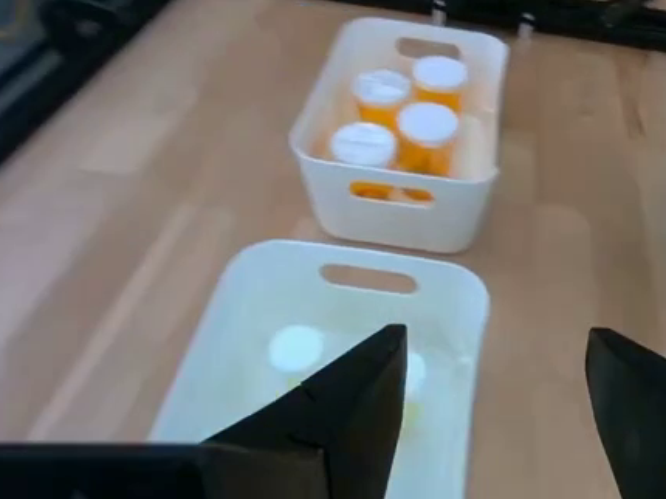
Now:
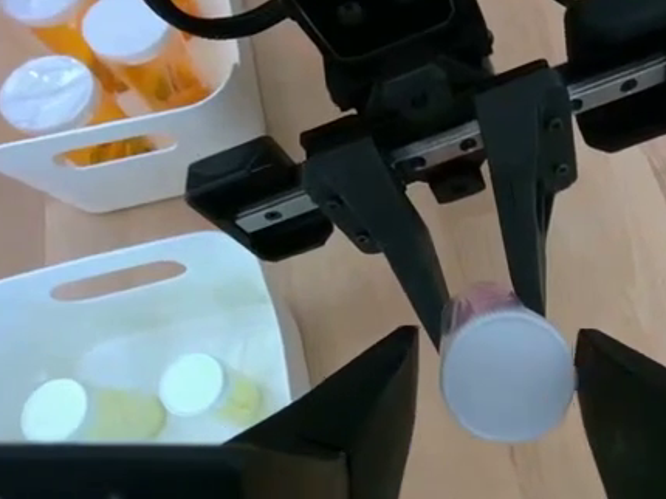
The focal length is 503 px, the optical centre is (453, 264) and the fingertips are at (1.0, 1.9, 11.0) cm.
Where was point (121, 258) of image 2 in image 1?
[381, 259]
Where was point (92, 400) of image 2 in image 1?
[324, 351]
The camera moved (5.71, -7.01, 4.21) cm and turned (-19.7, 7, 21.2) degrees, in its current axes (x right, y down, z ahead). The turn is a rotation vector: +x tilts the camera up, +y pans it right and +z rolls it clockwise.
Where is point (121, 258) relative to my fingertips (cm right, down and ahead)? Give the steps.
In image 1: (381, 259)
Lens distortion: small
With the camera's turn undone = (381, 259) rotated by (19.7, -7, -21.2) degrees = (282, 122)
Shift in x = 282 - 121 = 161 px
Pixels from centre = 282 - 453 = -171 px
Depth = (focal length · move right - pixels from centre · move ahead) / shift = (503 · 5.71 - (-171) · 4.21) / 161 = (2872.13 - (-719.91)) / 161 = 3592.04 / 161 = 22.3 cm
Right of the camera ≈ -14.9 cm
Down from the camera ≈ -0.3 cm
Offset = (right, down, depth) - fingertips = (-14.9, -0.3, 22.3) - (1.0, 1.9, 11.0) = (-15.9, -2.2, 11.3) cm
Would the fingertips close on that exact spot? no
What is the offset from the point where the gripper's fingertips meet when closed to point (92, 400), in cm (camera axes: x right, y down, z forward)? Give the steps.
In image 1: (324, 351)
Lens distortion: small
With the camera's turn undone = (324, 351) rotated by (19.7, -7, -21.2) degrees = (269, 234)
Shift in x = 269 - 92 = 177 px
Pixels from centre = 269 - 453 = -184 px
Depth = (focal length · move right - pixels from centre · move ahead) / shift = (503 · 5.71 - (-184) · 4.21) / 177 = (2872.13 - (-774.64)) / 177 = 3646.77 / 177 = 20.6 cm
Right of the camera ≈ -15.0 cm
Down from the camera ≈ 5.6 cm
Offset = (right, down, depth) - fingertips = (-15.0, 5.6, 20.6) - (1.0, 1.9, 11.0) = (-16.0, 3.7, 9.6) cm
Would the fingertips close on that exact spot? no
